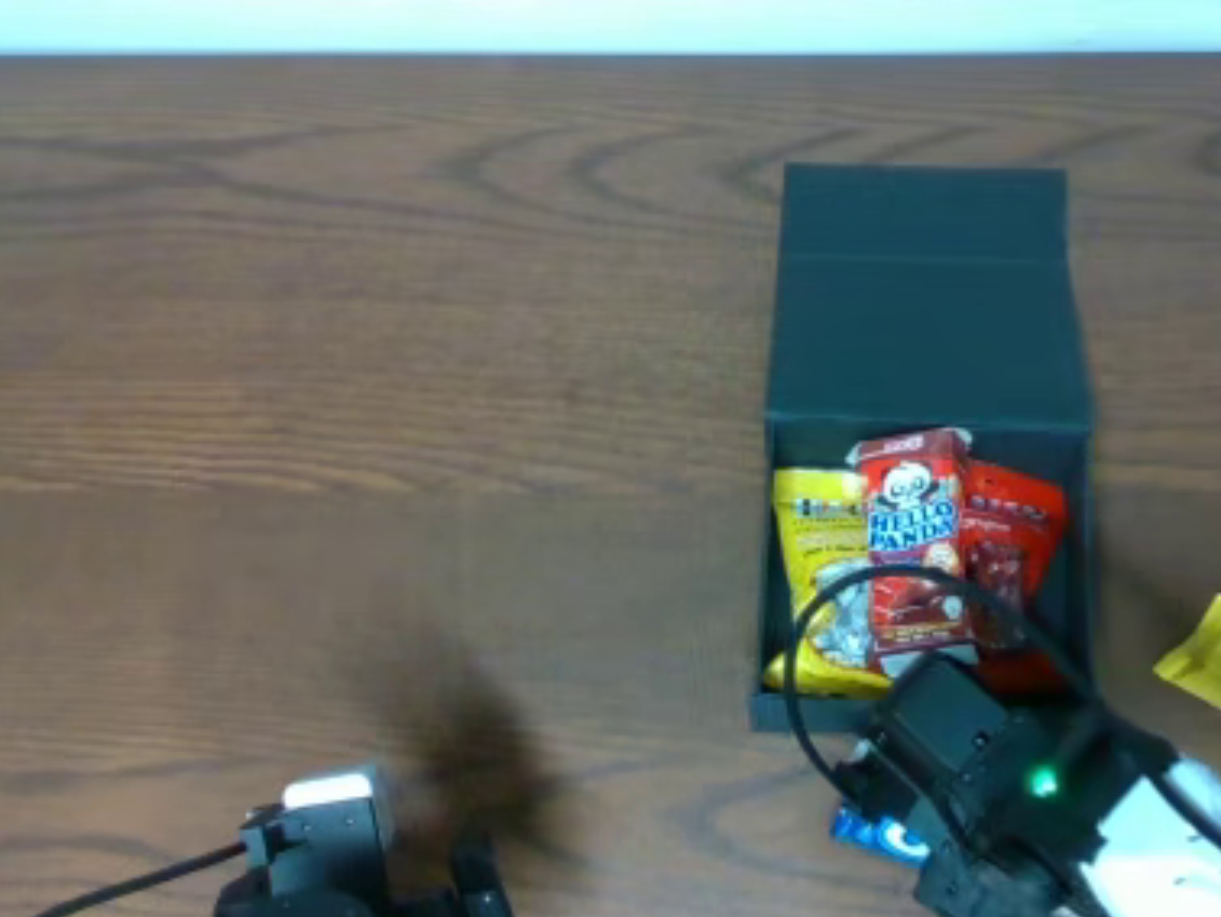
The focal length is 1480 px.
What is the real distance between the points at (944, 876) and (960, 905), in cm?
1.7
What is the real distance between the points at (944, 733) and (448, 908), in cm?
25.0
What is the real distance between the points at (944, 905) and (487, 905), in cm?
23.1
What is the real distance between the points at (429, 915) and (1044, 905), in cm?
29.5
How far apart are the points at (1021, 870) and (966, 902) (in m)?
0.170
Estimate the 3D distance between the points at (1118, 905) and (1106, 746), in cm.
6.8
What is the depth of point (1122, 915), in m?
0.574
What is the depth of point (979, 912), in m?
0.762
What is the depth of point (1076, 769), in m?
0.605
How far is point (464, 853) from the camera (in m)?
0.725
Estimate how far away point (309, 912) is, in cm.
60.9
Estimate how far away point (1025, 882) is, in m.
0.598
